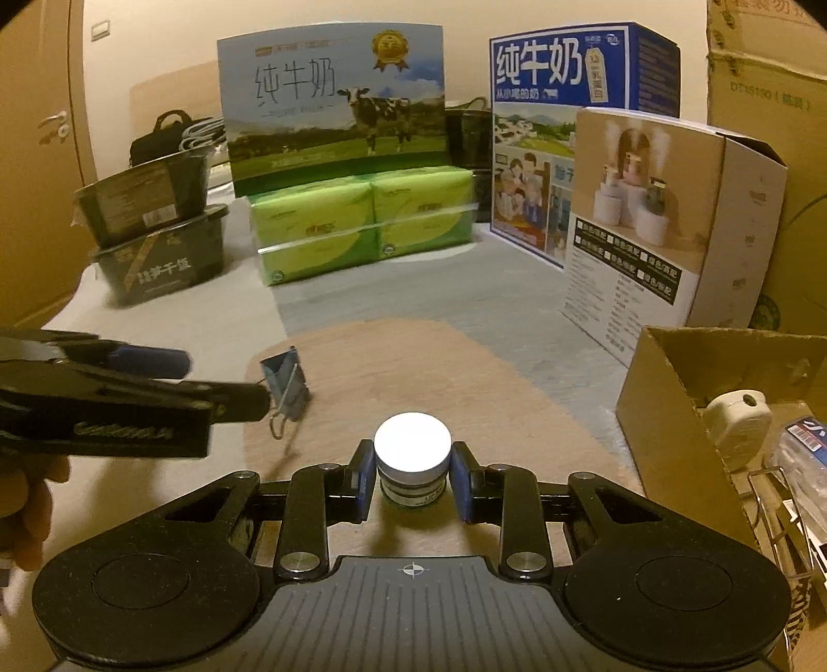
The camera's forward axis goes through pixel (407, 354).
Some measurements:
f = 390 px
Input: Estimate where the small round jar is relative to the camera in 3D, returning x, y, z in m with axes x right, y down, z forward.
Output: (0.000, 0.029, 0.130)
